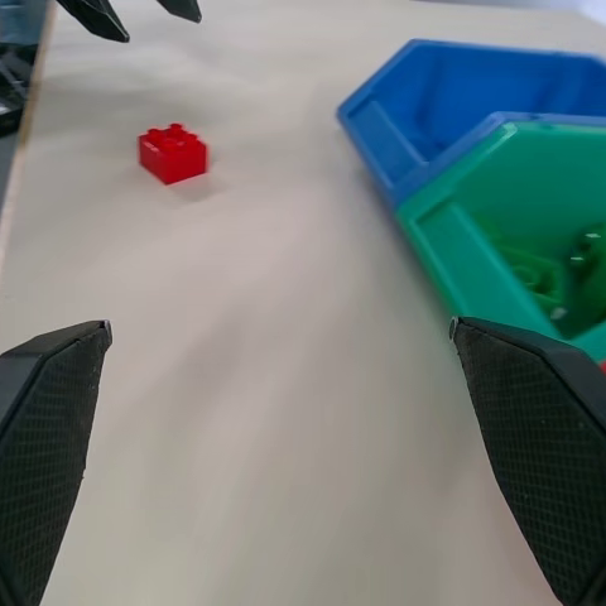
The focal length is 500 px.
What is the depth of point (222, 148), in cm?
35.2
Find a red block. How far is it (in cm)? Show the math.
Pixel: (173, 154)
Opposite edges: (140, 161), (204, 146)
Span in pixels = sqrt((204 - 140)^2 + (161 - 146)^2) = 66 px
Physical span: about 4.3 cm
Depth = focal length * physical span / span in pixels = 500 * 4.3 / 66 = 32.6 cm
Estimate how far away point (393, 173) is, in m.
0.281
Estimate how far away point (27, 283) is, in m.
0.239
